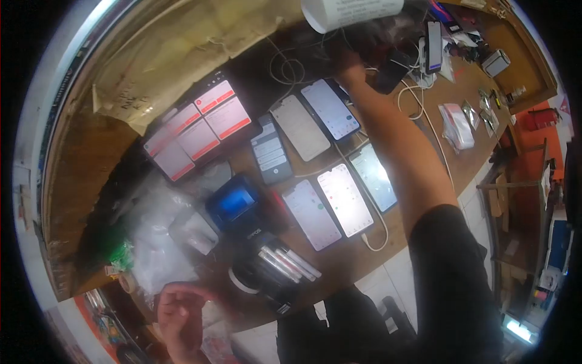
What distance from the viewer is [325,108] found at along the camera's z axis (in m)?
0.414

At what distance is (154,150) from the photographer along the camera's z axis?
0.308 metres

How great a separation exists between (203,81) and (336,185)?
0.351 meters

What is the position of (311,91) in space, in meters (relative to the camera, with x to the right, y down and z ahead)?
(0.036, -0.227, 0.419)

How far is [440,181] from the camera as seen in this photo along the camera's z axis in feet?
0.567

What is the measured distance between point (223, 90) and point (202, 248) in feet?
1.230

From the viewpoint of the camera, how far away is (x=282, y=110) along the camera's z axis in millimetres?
422

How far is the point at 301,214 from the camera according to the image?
413mm

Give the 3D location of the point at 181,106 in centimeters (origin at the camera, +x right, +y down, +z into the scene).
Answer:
(-22.0, -14.6, 28.2)

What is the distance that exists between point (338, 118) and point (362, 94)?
4.86 inches

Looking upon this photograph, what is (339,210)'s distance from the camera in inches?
16.13

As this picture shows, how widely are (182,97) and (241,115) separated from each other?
12.6 cm

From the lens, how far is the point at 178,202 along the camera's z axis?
1.126 feet

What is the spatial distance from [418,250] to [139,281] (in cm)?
88.5

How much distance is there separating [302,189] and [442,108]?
0.498m

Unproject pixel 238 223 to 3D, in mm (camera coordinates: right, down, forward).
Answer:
(-140, 95, 420)

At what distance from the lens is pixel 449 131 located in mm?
401

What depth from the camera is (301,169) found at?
1.363ft
